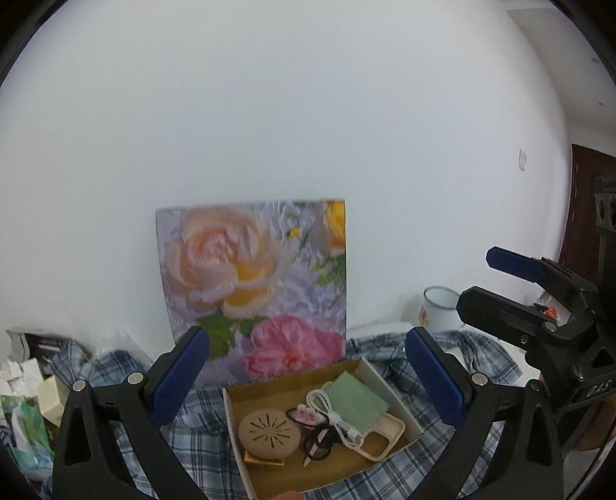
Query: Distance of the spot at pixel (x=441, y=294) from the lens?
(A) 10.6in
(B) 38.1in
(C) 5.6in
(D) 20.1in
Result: (D) 20.1in
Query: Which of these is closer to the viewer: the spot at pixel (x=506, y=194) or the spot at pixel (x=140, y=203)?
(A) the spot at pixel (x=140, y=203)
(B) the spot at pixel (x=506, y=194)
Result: (A) the spot at pixel (x=140, y=203)
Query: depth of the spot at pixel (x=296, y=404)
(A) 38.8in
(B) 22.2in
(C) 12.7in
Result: (C) 12.7in
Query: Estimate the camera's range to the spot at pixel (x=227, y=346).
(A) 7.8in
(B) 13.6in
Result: (B) 13.6in
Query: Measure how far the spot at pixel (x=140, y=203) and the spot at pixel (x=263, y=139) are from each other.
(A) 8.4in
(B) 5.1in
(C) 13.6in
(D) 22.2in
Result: (A) 8.4in
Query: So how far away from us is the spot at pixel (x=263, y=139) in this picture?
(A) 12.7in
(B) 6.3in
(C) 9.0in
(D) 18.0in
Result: (A) 12.7in
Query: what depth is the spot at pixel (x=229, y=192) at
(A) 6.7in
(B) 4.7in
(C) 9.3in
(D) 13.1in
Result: (D) 13.1in
